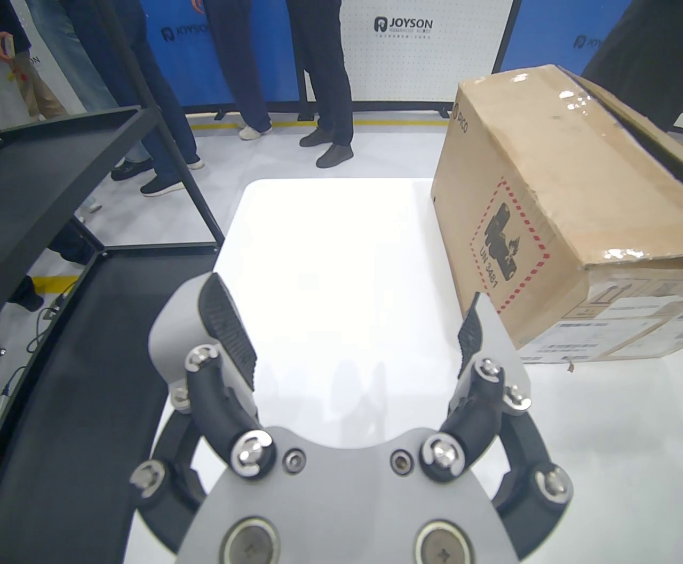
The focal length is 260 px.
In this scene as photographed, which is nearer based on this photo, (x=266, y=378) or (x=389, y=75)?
(x=266, y=378)

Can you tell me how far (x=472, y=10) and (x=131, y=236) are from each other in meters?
2.551

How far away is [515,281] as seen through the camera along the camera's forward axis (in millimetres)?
200

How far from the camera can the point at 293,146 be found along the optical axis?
182.8 cm

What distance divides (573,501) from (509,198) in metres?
0.262

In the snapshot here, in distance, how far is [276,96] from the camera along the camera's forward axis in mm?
1928

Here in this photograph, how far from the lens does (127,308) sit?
0.585 meters

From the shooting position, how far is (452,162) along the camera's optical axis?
0.325 metres

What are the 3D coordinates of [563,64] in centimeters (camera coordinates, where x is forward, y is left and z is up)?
(178.8, -169.0, 171.1)

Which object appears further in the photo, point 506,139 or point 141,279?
point 141,279

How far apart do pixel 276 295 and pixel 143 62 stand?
58.54 inches

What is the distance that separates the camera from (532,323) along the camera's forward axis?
190 mm

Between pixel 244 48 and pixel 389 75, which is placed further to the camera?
pixel 389 75

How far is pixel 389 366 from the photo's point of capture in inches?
10.55

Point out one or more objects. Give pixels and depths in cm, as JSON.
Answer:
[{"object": "tray", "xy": [80, 342], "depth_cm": 53.2}]

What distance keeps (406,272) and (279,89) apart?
220.9 centimetres

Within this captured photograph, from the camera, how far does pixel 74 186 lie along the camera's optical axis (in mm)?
290

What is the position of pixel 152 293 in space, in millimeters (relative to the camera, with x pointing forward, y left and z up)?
(609, 482, -29)
